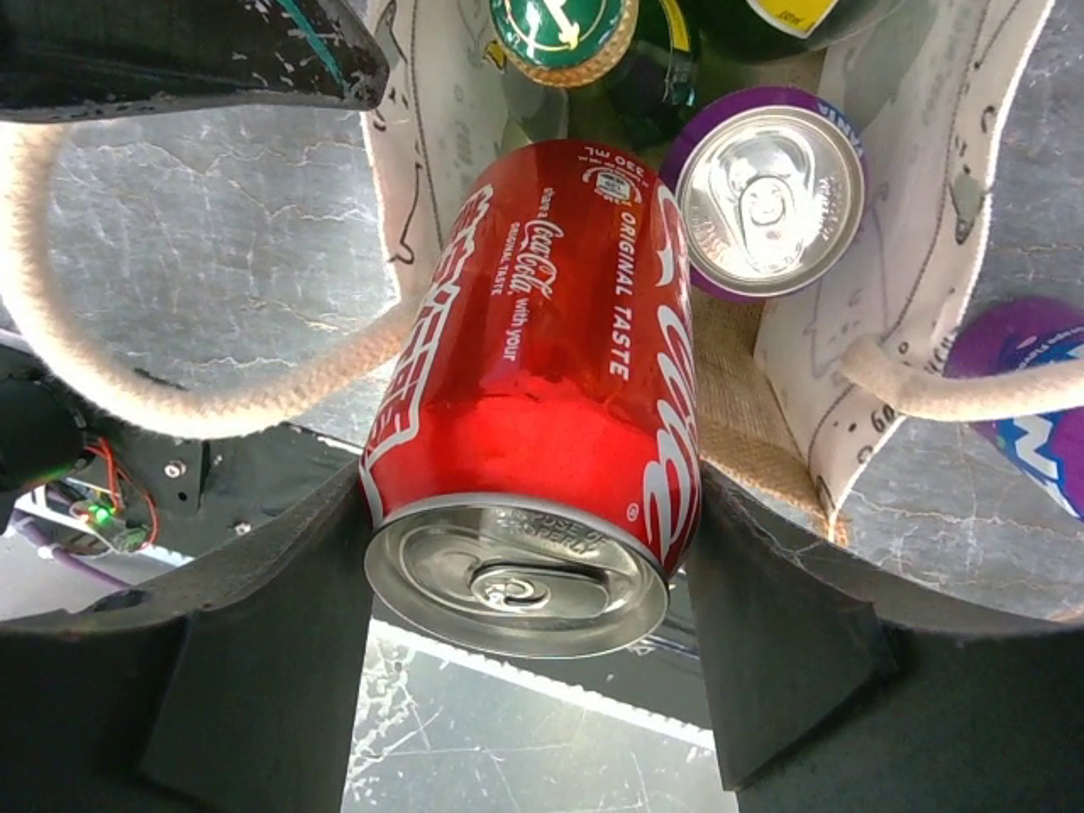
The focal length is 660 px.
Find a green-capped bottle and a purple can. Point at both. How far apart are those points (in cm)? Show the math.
Green-capped bottle: pixel (566, 43), depth ≈ 12.0 cm
Purple can: pixel (766, 170), depth ≈ 19.0 cm
Offset in the image plane ≈ 6.1 cm
Depth offset = 19.0 − 12.0 = 7.0 cm
Straight-line distance = √(offset in the image plane² + depth offset²) = √(6.1² + 7.0²) = 9.3 cm
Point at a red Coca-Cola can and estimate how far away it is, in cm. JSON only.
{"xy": [532, 473], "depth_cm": 9.9}
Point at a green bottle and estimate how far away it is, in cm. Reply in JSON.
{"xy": [747, 29], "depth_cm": 19.8}
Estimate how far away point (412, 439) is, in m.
0.107
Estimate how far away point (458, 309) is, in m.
0.123
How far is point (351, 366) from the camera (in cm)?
15.9
